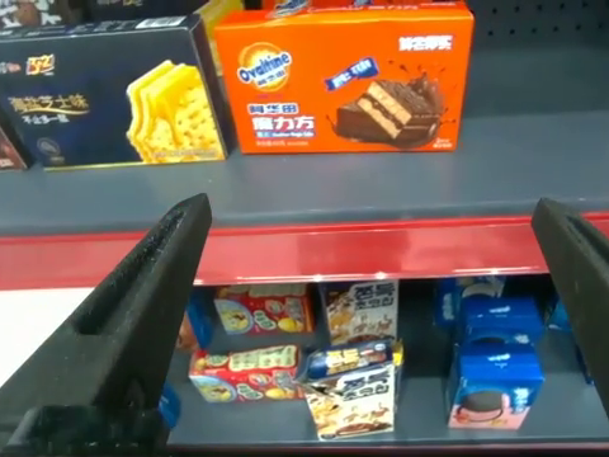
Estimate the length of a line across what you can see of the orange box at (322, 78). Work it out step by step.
Real span: about 16.8 cm
Endpoints: (224, 80), (465, 76)
Span in pixels = sqrt((465 - 224)^2 + (80 - 76)^2) = 241 px
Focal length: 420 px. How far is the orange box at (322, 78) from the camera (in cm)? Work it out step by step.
Distance from the camera = focal length * real span / span in pixels = 420 * 16.8 / 241 = 29.3 cm
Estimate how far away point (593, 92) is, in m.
0.40
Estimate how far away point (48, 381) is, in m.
0.07
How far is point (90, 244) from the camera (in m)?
0.28
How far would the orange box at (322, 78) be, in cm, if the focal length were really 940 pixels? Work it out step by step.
Distance from the camera = focal length * real span / span in pixels = 940 * 16.8 / 241 = 65.5 cm
